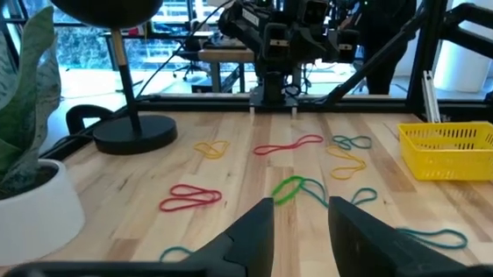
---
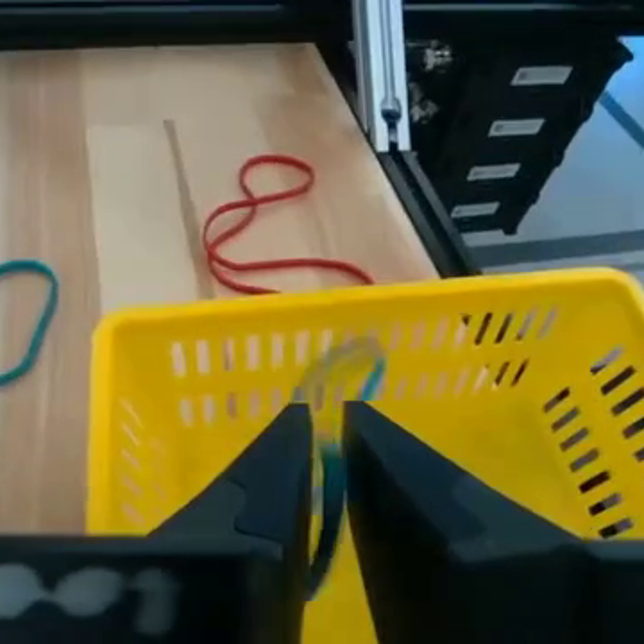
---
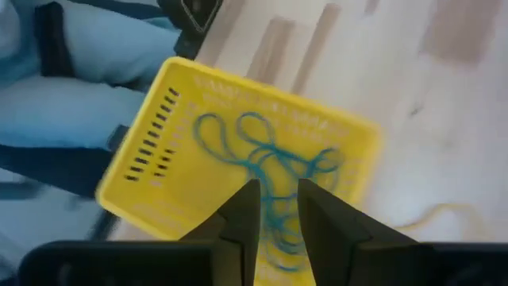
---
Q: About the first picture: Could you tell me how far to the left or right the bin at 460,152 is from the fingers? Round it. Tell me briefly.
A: Approximately 25 cm to the right.
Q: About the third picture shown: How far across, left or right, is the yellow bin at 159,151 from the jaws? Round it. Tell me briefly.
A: 8 cm to the left or so.
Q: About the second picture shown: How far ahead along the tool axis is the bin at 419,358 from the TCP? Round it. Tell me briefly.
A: Roughly 7 cm.
